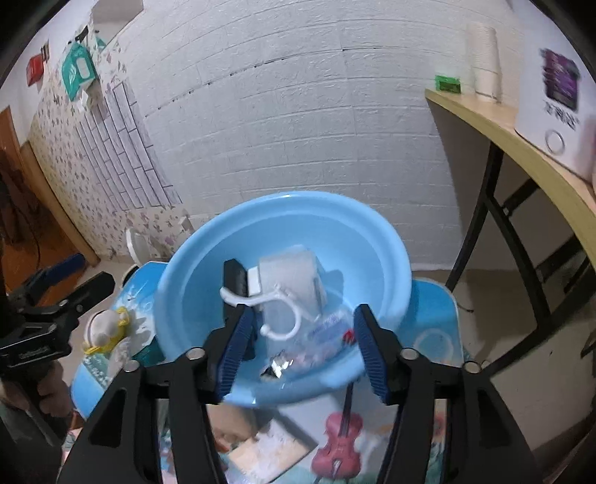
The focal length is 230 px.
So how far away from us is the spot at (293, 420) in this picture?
Around 18.1 cm.
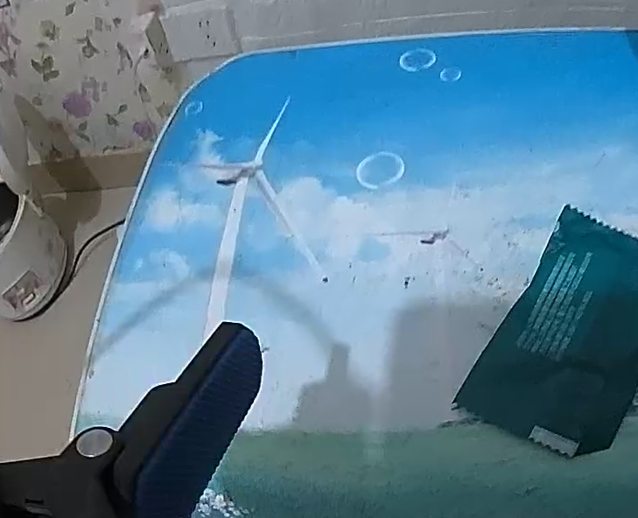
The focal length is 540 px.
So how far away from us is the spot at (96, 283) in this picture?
Around 96.8 cm.
